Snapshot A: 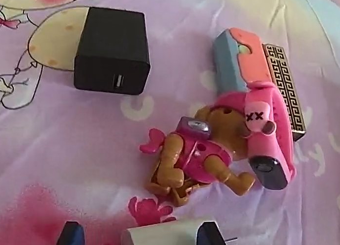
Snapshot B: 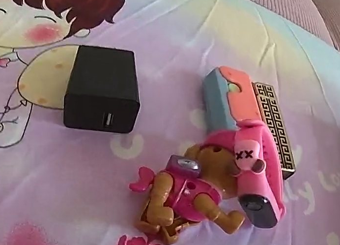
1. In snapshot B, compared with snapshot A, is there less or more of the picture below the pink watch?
less
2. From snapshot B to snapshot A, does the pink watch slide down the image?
no
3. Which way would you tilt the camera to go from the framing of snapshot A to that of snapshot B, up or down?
up
